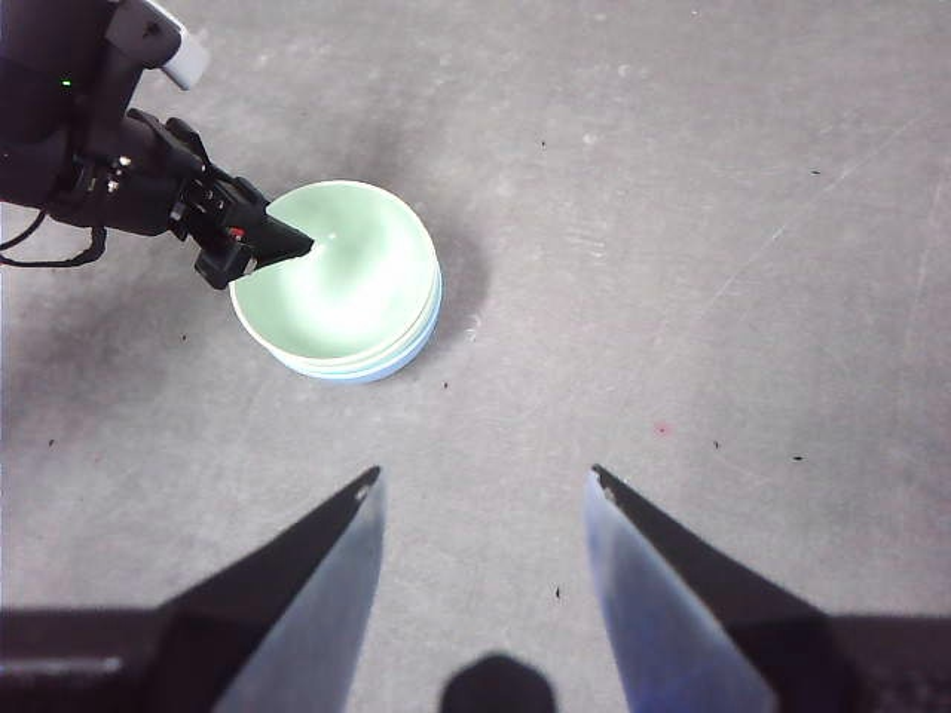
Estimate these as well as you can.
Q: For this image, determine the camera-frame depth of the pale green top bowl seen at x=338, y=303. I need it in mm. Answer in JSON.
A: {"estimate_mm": 515}
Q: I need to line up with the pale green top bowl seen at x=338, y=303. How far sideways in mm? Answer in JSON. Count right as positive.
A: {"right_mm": -114}
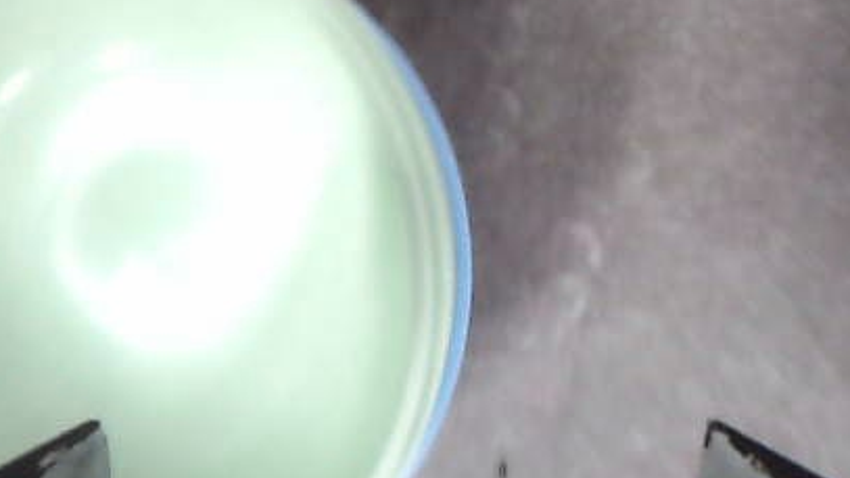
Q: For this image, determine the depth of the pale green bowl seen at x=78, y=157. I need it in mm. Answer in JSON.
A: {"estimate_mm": 225}
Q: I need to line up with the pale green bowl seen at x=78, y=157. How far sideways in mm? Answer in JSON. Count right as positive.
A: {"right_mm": -78}
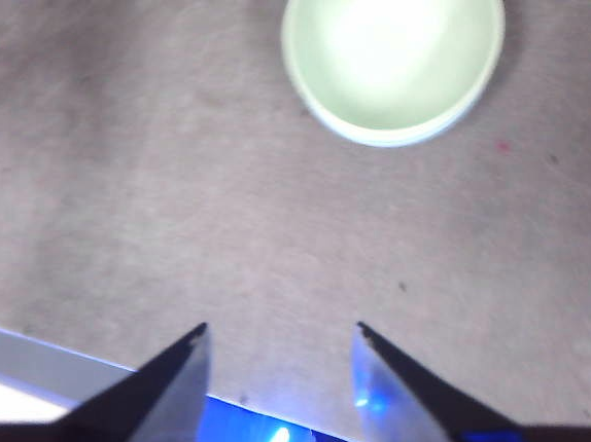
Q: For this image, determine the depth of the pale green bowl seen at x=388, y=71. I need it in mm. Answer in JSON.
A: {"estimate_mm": 380}
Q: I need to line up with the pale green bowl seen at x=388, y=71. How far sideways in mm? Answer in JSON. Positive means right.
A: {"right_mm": 87}
